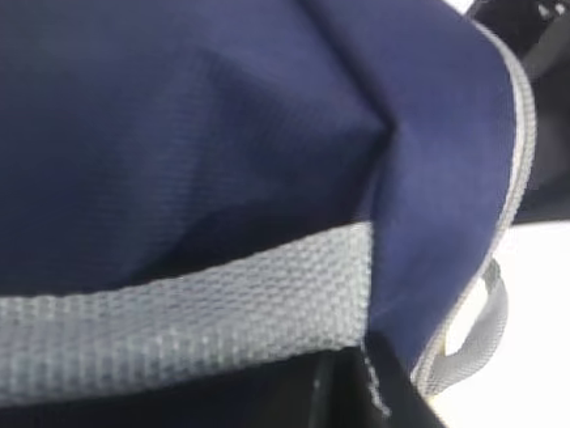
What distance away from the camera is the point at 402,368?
100mm

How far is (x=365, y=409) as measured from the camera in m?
0.089

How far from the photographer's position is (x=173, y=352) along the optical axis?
0.099m

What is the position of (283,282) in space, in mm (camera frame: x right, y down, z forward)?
(0, 11, 103)

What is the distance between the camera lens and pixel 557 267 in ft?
1.407

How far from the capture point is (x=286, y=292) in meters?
0.102

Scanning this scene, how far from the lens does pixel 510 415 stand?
0.370 m

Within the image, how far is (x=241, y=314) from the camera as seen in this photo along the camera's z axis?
0.101 meters

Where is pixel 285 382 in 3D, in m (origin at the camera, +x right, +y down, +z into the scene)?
(0.000, 0.025, 0.096)

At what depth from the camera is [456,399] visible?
36.0 cm

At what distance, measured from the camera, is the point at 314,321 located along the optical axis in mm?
102
